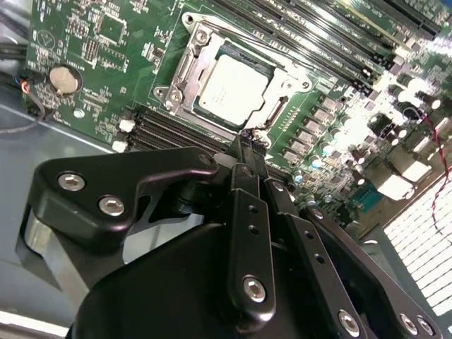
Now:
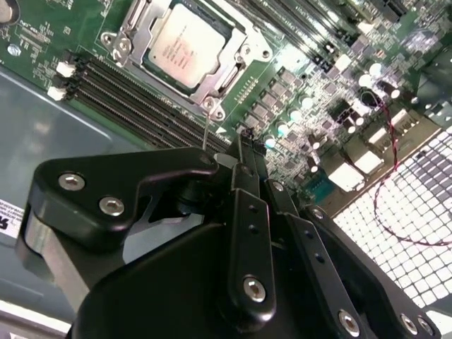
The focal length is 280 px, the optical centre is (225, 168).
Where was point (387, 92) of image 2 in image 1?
[426, 102]
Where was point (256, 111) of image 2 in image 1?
[301, 137]
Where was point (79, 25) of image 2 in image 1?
[134, 84]
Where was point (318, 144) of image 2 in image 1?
[363, 159]
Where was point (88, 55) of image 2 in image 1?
[144, 108]
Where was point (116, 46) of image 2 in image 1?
[168, 98]
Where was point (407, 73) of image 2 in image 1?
[445, 82]
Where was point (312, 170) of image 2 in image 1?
[359, 183]
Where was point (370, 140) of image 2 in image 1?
[414, 150]
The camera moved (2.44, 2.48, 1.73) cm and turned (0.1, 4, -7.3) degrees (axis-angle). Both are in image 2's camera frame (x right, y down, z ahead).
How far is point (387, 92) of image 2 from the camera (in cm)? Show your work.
Match in image 1: (426, 102)
Lens distortion: small
Without the rotation = (426, 102) rotated by (-0.1, -4, 7.3) degrees = (404, 129)
Parallax in y = 129 − 92 = 37 px
Pixels from centre = 129 − 168 = -39 px
Depth = (focal length × move down − pixels from centre × move ahead) ÷ parallax = (280 × 2.48 − (-39) × 1.73) ÷ 37 = (694.4 − (-67.47)) ÷ 37 = 761.87 ÷ 37 = 20.6 cm
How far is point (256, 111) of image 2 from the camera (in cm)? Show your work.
Match in image 1: (301, 137)
Lens distortion: small
Without the rotation = (301, 137) rotated by (-0.1, -4, 7.3) degrees = (284, 147)
Parallax in y = 147 − 111 = 36 px
Pixels from centre = 147 − 168 = -21 px
Depth = (focal length × move down − pixels from centre × move ahead) ÷ parallax = (280 × 2.48 − (-21) × 1.73) ÷ 36 = (694.4 − (-36.33)) ÷ 36 = 730.73 ÷ 36 = 20.3 cm
